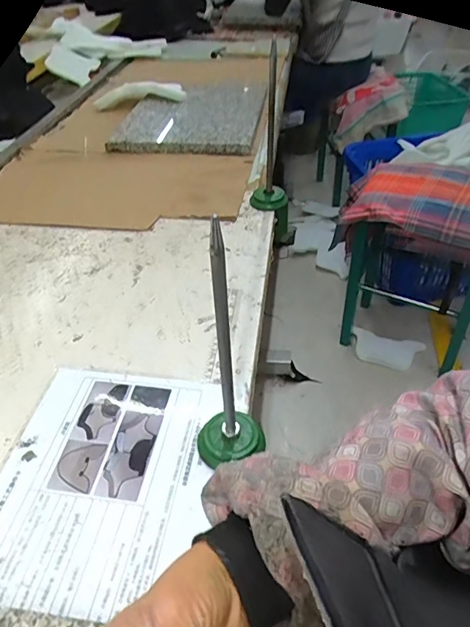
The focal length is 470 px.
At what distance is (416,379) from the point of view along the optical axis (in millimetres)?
1404

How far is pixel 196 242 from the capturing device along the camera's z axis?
0.696m

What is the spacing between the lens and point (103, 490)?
16.13 inches

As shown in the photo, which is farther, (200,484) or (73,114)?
(73,114)

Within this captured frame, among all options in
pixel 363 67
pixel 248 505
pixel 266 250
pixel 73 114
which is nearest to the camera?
pixel 248 505

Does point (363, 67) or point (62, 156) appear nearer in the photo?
point (62, 156)

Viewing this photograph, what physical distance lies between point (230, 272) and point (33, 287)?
0.870 feet

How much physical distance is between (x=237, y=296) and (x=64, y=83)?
114.5cm

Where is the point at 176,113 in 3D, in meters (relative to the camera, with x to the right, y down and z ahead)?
(-0.130, -0.446, 1.042)

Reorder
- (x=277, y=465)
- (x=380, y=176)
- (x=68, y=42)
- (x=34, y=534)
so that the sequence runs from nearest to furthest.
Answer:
(x=277, y=465) → (x=34, y=534) → (x=380, y=176) → (x=68, y=42)

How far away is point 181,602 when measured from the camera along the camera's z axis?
21.4 centimetres

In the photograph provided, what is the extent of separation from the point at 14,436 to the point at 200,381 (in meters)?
0.188

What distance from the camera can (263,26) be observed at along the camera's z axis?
5.512 ft

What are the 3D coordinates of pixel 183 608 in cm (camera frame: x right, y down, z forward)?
(-2.3, 13.4, 21.2)

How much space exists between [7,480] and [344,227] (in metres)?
1.025

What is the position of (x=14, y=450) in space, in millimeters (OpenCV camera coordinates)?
(-209, 129, 442)

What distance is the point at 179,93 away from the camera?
43.36 inches

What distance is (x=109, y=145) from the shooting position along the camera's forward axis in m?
0.940

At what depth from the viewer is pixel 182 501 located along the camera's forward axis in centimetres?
40.0

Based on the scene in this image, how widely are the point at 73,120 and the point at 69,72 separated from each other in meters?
0.411

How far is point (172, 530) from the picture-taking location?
1.253ft

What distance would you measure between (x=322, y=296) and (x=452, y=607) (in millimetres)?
1332
